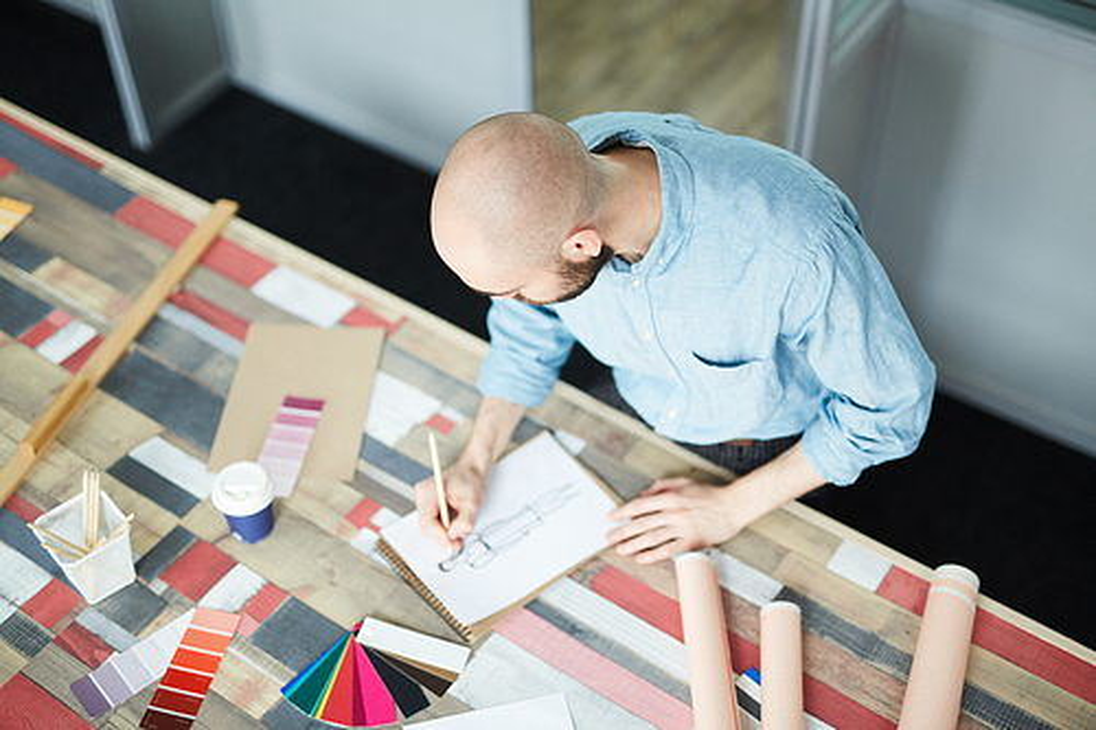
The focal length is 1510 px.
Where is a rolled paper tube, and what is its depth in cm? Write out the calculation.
Location: (781, 667)
Edges: (781, 601), (781, 728)
Size in pixels = 728 - 601 = 127 px
True size: about 16.2 cm
Distance from the camera = focal length * true size / size in pixels = 1510 * 16.2 / 127 = 192.6 cm
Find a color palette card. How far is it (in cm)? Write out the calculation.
Location: (354, 687)
Edges: (286, 685), (428, 700)
Size in pixels = sqrt((428 - 286)^2 + (700 - 685)^2) = 143 px
True size: about 18.4 cm
Distance from the camera = focal length * true size / size in pixels = 1510 * 18.4 / 143 = 194.3 cm
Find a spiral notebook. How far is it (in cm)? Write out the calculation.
Location: (509, 538)
Edges: (421, 595), (597, 481)
Size in pixels = sqrt((597 - 421)^2 + (595 - 481)^2) = 210 px
True size: about 29.0 cm
Distance from the camera = focal length * true size / size in pixels = 1510 * 29.0 / 210 = 208.5 cm
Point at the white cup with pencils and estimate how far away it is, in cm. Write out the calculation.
Location: (88, 540)
Edges: (84, 474), (108, 595)
Size in pixels = sqrt((108 - 84)^2 + (595 - 474)^2) = 123 px
True size: about 16.4 cm
Distance from the camera = focal length * true size / size in pixels = 1510 * 16.4 / 123 = 201.3 cm
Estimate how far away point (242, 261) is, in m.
2.448
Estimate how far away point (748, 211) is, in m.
1.949
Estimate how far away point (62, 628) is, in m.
1.995
